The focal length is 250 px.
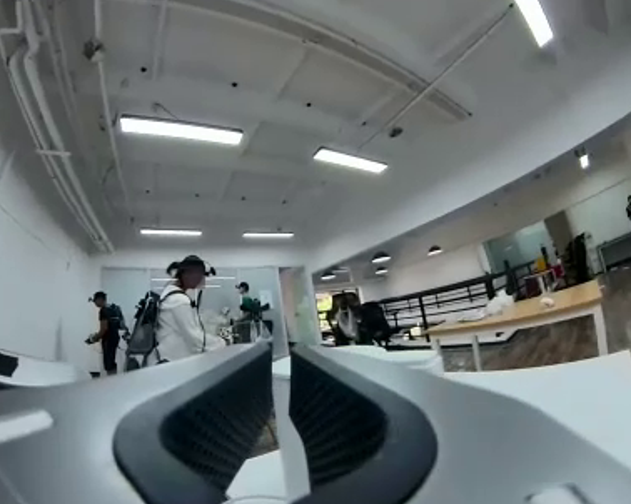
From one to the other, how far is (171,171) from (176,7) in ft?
9.076

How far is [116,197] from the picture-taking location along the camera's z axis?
3859 mm

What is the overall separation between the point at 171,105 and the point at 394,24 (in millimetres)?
2476

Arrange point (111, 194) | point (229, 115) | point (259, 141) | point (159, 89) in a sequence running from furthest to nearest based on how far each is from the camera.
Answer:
point (111, 194) → point (259, 141) → point (229, 115) → point (159, 89)

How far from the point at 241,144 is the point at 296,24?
1.930m

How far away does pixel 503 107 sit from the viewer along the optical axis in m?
2.672

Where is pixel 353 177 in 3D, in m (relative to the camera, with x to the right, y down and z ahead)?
(0.746, -1.425, 4.744)

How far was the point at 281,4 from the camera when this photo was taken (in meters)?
1.370

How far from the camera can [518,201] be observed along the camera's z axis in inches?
203.34

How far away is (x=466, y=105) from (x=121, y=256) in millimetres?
6575

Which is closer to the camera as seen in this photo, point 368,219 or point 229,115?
point 229,115

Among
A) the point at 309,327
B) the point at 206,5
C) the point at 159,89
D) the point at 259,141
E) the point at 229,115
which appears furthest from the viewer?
the point at 309,327

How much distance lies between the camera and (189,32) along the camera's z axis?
1.501 meters

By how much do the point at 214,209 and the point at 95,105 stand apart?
3.273 metres

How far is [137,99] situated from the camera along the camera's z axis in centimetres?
199.5

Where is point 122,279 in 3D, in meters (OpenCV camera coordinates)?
(-3.820, 0.648, 4.216)

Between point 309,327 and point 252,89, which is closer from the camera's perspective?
point 252,89

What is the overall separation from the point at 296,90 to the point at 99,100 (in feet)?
7.386

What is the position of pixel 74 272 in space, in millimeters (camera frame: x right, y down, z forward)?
(-3902, 460, 3073)

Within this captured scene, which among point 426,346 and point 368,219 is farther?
point 368,219

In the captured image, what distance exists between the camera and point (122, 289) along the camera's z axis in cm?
416.8

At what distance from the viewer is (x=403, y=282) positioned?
675.8cm

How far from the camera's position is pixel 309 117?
2.926m
